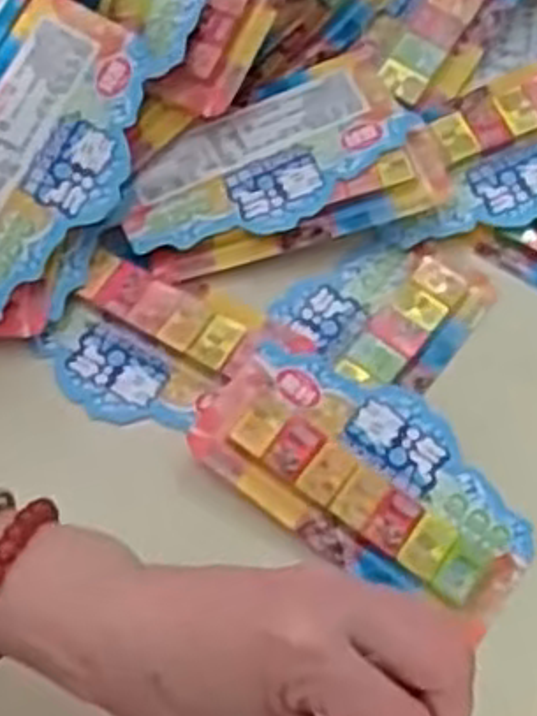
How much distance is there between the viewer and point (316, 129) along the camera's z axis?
0.551 metres

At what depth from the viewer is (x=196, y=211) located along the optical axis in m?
0.538

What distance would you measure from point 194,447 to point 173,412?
2.2 cm

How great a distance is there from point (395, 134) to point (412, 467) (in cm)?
16.2

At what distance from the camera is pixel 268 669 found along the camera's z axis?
1.087ft

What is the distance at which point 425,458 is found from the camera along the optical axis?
49.7 cm

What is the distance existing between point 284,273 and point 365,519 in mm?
127

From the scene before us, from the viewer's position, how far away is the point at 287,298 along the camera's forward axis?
0.536 metres

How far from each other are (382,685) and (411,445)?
174mm

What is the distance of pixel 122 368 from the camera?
51.7 cm

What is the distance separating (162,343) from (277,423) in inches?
2.71

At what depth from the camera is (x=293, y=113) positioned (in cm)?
55.6

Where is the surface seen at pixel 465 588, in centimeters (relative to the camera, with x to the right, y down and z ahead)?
(8.1, 9.3, 47.3)

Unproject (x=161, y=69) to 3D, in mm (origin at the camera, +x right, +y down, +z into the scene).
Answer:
(-50, -136, 532)

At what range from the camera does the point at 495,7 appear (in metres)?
0.569

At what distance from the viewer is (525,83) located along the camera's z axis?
55.9 cm

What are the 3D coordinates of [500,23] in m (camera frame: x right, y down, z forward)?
(0.119, -0.172, 0.573)
